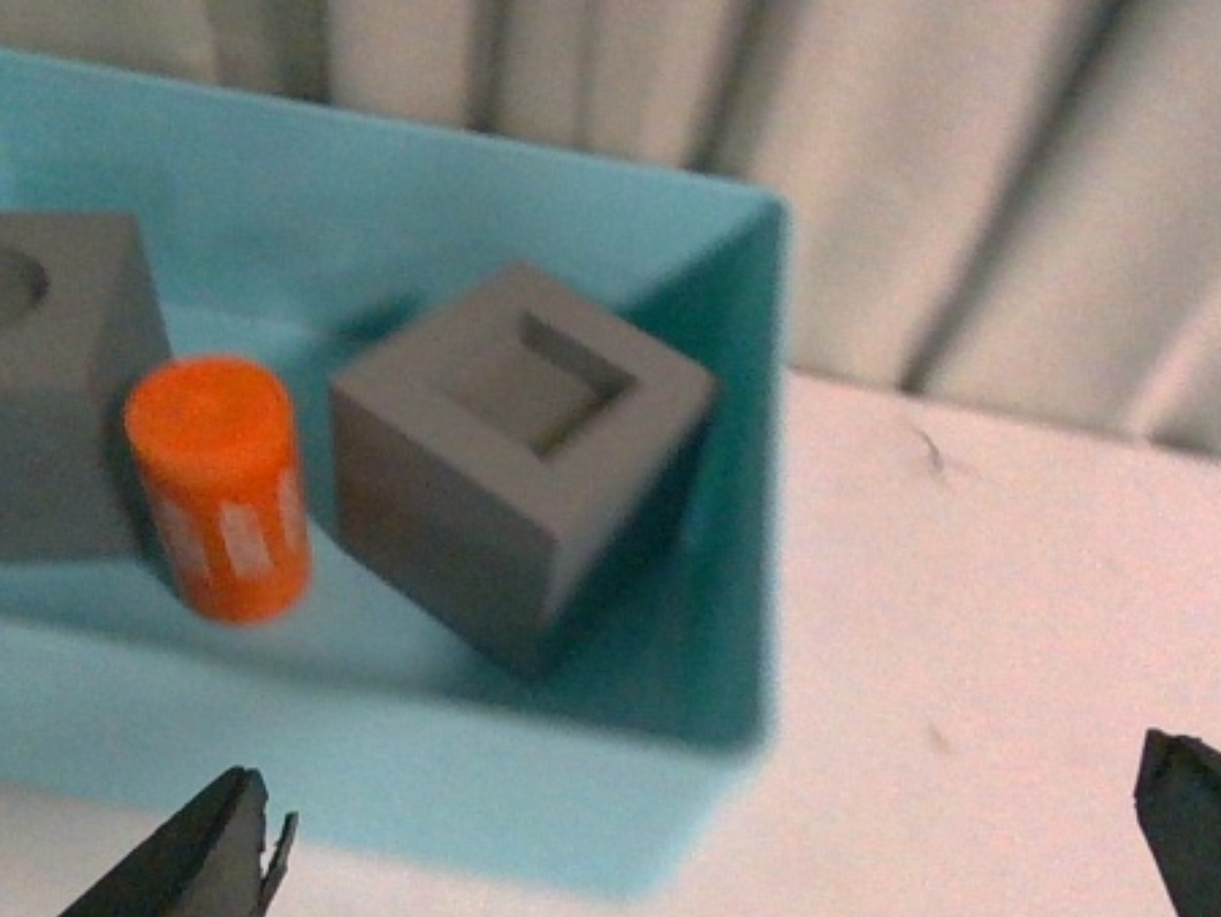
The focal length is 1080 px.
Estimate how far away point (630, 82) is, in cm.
38.9
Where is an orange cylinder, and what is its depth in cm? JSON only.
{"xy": [207, 419], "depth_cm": 30.9}
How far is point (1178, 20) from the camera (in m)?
0.335
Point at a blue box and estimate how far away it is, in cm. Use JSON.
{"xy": [305, 223], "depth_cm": 42.7}
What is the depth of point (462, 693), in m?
0.356
